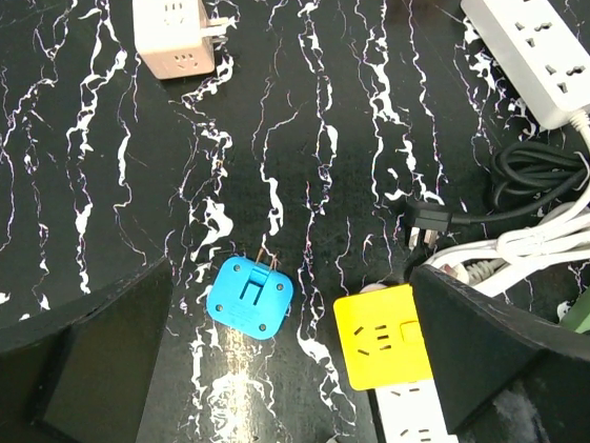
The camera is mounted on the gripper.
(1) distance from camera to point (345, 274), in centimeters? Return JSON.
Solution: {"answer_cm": 35.7}
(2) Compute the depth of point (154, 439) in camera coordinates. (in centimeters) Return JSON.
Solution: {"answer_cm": 34.2}
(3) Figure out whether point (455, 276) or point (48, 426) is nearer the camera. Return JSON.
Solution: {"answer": "point (48, 426)"}
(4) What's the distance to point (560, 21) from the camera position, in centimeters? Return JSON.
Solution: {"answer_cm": 34.7}
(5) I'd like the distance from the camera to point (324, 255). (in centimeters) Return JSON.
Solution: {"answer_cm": 36.1}
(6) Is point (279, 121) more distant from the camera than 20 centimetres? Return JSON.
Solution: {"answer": true}
